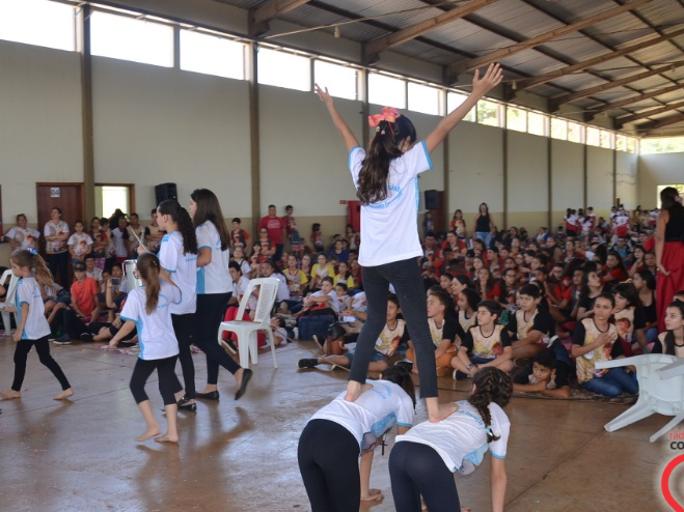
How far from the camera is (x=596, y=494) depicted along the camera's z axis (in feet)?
12.0

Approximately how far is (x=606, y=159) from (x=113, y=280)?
26.3 m

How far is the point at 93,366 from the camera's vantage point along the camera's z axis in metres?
6.95

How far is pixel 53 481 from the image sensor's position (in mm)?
3821

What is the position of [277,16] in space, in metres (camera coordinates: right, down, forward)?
(-1.21, -4.52, 13.68)

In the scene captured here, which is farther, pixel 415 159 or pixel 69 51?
pixel 69 51

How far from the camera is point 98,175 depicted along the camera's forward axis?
462 inches

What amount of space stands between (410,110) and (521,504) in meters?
16.2

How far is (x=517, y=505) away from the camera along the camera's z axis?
3.50 meters

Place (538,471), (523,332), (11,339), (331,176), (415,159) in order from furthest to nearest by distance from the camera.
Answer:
(331,176) > (11,339) > (523,332) > (538,471) > (415,159)

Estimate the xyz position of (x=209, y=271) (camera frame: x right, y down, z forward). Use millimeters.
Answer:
(-961, 109, 5233)

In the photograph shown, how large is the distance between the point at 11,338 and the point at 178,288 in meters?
4.96

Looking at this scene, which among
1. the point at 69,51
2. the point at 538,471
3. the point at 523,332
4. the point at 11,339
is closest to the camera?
the point at 538,471

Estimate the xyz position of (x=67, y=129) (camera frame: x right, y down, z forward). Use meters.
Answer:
(-4.28, -1.98, 11.23)

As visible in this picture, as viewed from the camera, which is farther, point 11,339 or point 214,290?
point 11,339

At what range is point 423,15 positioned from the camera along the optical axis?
1558 cm

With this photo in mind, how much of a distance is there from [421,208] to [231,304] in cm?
1142

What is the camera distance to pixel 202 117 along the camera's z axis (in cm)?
1339

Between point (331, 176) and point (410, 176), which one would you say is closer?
point (410, 176)

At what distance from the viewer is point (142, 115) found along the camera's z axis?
1233 cm

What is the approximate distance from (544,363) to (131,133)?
28.7ft

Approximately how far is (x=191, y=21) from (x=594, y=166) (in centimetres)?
2169

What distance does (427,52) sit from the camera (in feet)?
60.7
